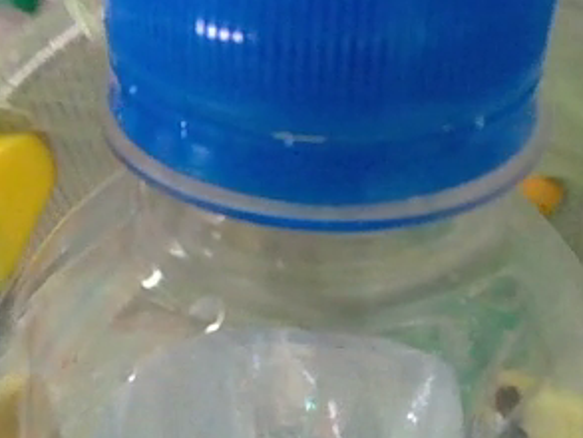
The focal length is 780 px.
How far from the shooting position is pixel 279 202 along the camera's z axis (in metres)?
0.06

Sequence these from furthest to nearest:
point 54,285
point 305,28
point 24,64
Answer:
point 24,64
point 54,285
point 305,28

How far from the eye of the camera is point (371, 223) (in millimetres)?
64

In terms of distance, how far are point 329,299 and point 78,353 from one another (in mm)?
23

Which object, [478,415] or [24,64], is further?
[24,64]

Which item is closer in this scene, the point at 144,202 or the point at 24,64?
the point at 144,202

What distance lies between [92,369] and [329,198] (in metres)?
0.03

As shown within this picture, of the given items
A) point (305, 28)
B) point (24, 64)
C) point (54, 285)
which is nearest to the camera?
point (305, 28)

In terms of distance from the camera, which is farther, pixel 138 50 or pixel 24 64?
pixel 24 64

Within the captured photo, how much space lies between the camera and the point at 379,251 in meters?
0.07

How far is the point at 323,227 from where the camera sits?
64 mm

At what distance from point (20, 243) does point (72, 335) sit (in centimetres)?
13.6

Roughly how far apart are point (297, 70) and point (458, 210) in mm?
19

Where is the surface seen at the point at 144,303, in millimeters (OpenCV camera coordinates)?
(-13, 7, 70)

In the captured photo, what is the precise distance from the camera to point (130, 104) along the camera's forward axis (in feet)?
0.21

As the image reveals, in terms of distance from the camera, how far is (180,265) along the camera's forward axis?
0.07m

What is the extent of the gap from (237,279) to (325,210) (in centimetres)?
1.1

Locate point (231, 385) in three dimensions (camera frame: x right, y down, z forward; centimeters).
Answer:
(-0.5, 1.4, 6.6)

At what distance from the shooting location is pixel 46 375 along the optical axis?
2.75 inches

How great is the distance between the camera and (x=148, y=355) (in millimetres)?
68

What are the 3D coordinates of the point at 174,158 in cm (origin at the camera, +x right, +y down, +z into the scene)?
(-1.0, -0.5, 6.4)

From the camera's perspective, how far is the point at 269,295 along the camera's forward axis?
0.07 m

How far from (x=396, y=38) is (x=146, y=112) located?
0.072 feet
